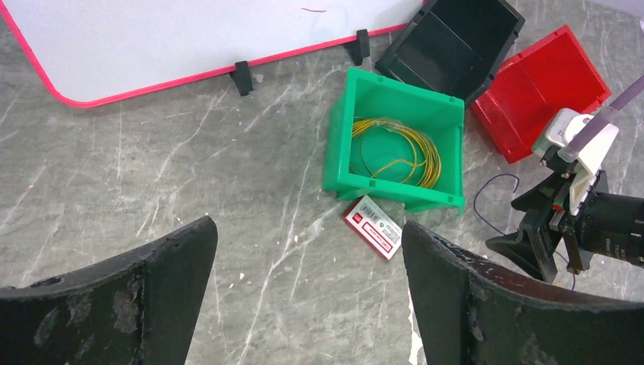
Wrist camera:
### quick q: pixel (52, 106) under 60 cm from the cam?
yes

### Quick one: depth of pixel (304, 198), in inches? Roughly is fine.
It's roughly 14 in from the lens.

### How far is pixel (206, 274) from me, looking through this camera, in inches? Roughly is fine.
Its depth is about 5 in.

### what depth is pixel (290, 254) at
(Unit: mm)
Close to 349 mm.

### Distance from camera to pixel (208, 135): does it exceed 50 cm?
no

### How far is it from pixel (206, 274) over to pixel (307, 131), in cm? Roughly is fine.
They're about 27 cm apart.

